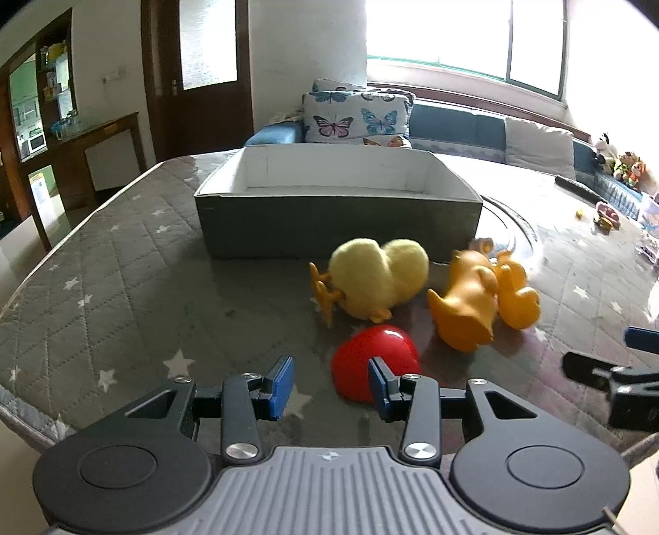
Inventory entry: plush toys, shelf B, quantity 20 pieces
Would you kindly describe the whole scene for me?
A black gripper reaches over a table with a quilted, star-patterned cover, where a few small toys and a red object lie in front of an open box. Behind the table is a blue sofa with pillows beneath a bright window. A dark wooden door with a glass panel stands at the back, and another room can be seen on the left.
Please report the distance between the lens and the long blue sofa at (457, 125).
1684 millimetres.
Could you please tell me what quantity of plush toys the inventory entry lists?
The entry lists 20 pieces.
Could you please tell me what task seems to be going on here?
The gripper seems to be set up to pick up small toys on the table, perhaps to put them in the open box.
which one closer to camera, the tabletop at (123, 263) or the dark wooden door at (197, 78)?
The tabletop.
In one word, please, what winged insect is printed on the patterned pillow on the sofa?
Butterfly
